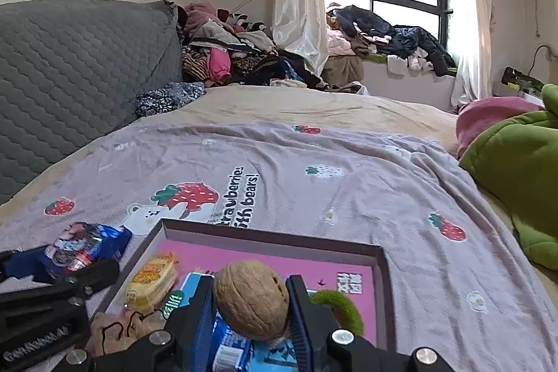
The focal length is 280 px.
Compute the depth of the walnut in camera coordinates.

9.5 cm.

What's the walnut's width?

2.6 cm.

